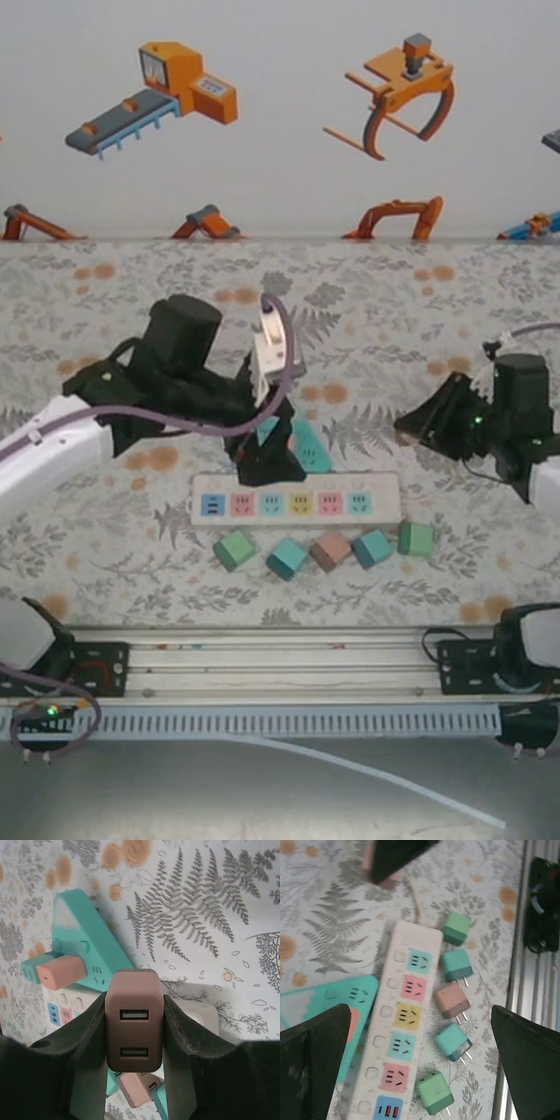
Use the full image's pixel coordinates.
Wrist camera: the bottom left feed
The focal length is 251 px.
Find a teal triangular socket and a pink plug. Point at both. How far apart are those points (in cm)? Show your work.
Teal triangular socket: pixel (84, 939), depth ~ 28.0 cm
Pink plug: pixel (62, 973), depth ~ 28.0 cm
Gap in the image plane ~ 4.6 cm
Depth gap = 28.0 - 28.0 = 0.0 cm
Total distance = sqrt(gap in the image plane**2 + depth gap**2) = sqrt(4.6**2 + 0.0**2) = 4.6 cm
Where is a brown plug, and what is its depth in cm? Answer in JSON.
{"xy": [133, 1034], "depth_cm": 10.9}
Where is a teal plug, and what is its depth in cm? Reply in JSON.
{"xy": [28, 972], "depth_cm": 31.0}
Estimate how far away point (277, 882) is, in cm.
17.3
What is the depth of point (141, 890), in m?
0.262
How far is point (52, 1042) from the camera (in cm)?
7.5
